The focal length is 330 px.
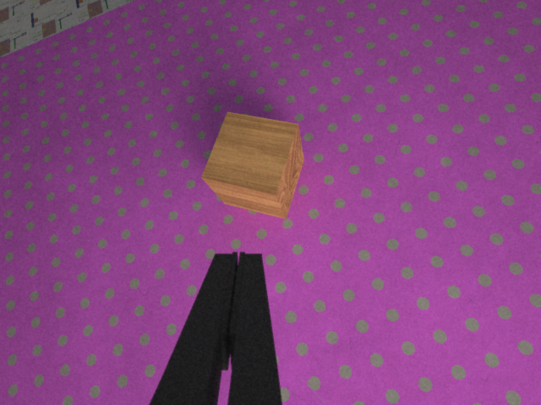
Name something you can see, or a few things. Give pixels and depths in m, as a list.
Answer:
- cube [255,164]: 0.203 m

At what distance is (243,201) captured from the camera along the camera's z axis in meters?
0.228

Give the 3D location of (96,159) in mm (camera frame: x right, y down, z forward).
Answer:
(-154, -38, 289)

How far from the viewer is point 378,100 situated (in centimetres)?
26.1

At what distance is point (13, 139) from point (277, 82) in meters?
0.259

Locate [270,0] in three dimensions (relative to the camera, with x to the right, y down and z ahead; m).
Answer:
(0.000, -0.198, 0.319)

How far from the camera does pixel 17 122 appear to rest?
32.2 cm

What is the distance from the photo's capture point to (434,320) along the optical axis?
20.1 cm

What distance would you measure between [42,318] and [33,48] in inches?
11.51

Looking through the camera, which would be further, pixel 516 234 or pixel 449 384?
pixel 516 234

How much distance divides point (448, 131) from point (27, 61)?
1.378 ft

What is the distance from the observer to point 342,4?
0.990ft

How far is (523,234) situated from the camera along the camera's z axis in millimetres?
209

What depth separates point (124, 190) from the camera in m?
0.273

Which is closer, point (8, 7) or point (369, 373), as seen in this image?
point (369, 373)

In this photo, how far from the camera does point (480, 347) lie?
0.631 feet

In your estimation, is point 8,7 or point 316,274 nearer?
point 316,274

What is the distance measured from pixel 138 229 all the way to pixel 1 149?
178mm
